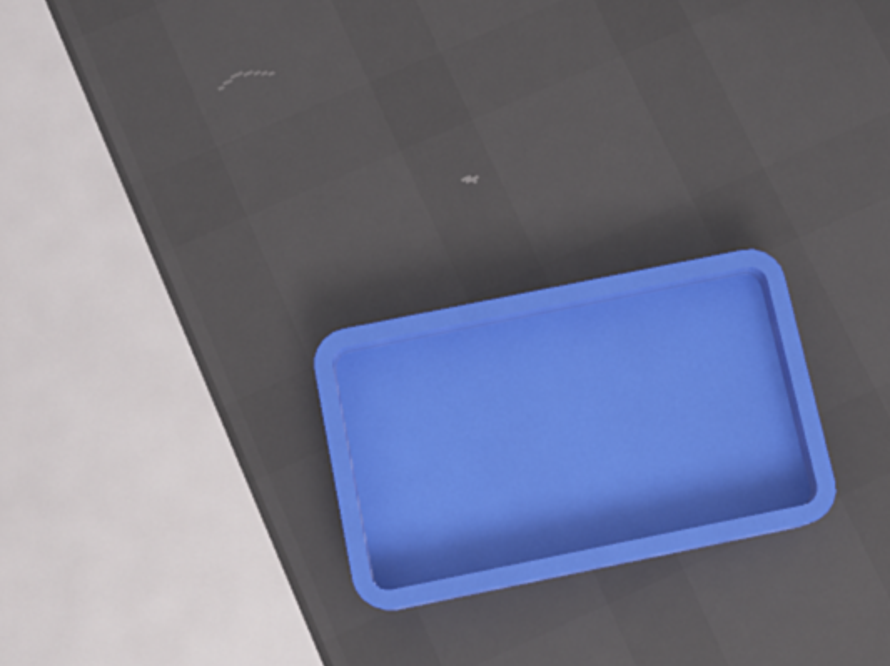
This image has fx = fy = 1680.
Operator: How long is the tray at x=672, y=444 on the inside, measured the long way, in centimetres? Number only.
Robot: 8.9
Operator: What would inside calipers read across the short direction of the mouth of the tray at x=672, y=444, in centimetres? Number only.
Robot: 4.9
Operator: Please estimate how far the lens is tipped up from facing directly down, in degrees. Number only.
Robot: 11
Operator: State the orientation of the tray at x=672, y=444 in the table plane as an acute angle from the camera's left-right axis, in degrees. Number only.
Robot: 11
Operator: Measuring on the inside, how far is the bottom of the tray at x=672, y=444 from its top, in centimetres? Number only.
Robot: 0.8
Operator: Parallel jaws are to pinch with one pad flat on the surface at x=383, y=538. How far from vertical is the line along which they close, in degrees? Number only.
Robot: 0
